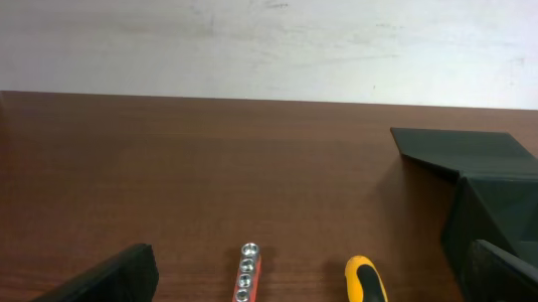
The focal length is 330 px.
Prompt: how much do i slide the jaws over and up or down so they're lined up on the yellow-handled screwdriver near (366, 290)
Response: I'd say 1.6 inches to the right and 5.3 inches down.

